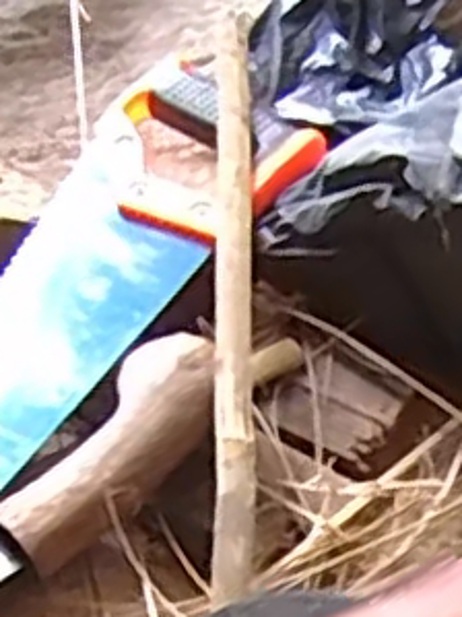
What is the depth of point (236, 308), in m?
0.59
